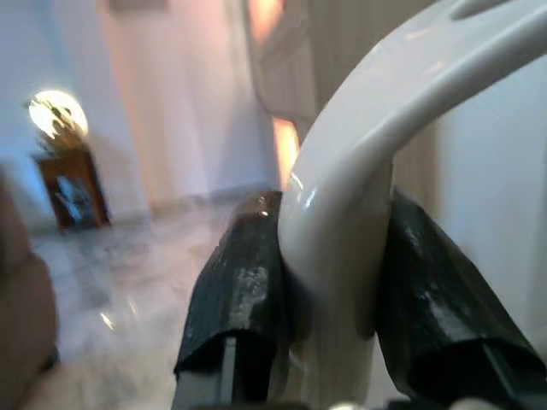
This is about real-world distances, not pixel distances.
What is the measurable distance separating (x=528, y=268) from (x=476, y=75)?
1050mm

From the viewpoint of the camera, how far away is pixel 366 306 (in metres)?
0.069

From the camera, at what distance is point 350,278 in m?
0.064

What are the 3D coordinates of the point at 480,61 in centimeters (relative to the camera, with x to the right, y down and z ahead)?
(4.4, -3.0, 7.4)

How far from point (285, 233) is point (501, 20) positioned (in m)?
0.062

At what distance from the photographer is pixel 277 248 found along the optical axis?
0.069 meters

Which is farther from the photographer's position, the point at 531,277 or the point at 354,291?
the point at 531,277

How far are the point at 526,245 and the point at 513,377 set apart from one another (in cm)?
102.7

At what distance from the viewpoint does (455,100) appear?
0.277 feet

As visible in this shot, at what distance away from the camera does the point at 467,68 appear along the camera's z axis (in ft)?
0.247

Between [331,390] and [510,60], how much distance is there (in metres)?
0.086

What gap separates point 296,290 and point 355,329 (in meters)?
0.016

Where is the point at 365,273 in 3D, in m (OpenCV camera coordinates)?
(0.017, 0.014, 0.064)

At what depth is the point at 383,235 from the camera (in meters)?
0.062

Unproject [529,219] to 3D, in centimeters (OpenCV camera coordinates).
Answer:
(64.5, 4.8, 87.7)

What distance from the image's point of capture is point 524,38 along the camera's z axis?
70 millimetres

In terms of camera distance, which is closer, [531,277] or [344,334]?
[344,334]

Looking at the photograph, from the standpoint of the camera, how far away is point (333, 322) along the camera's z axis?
0.069 meters

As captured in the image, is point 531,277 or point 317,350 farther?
point 531,277

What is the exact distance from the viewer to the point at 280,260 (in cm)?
6.7
